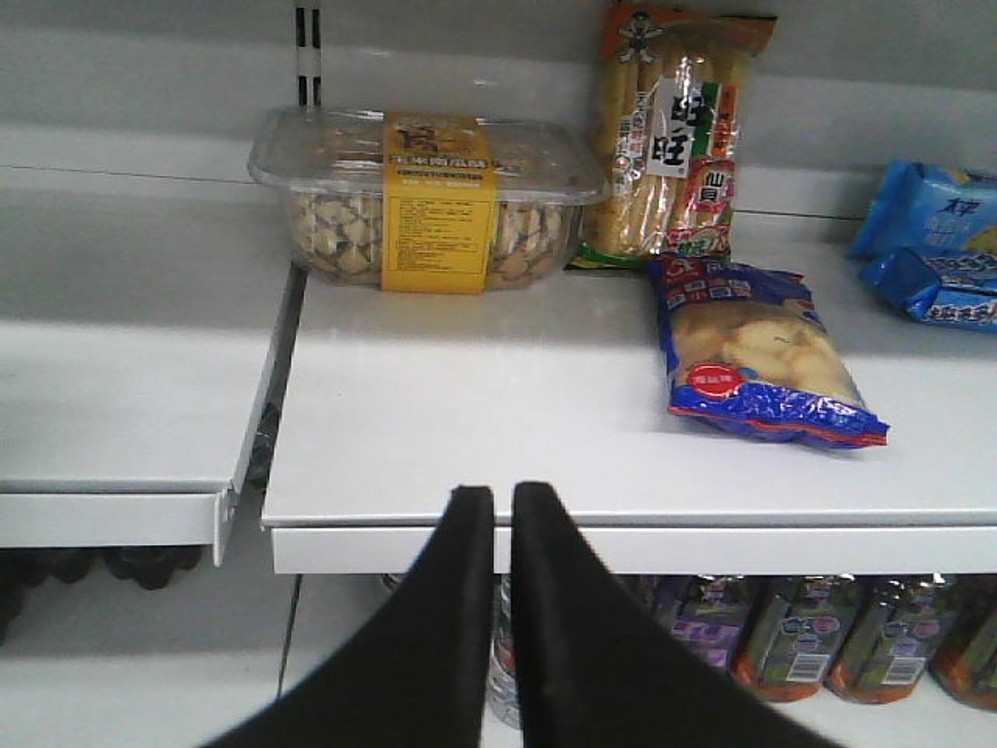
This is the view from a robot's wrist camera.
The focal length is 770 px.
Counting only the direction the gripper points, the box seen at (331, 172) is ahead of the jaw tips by 0.409m.
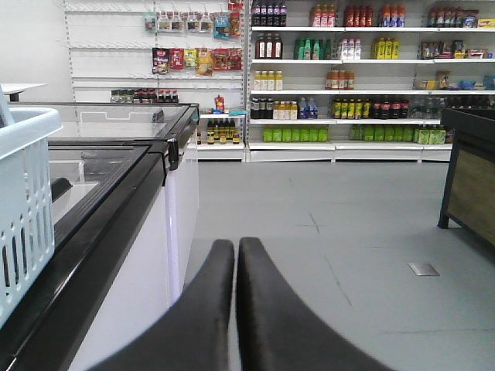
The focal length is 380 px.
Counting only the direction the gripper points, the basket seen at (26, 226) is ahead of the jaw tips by 0.189m.
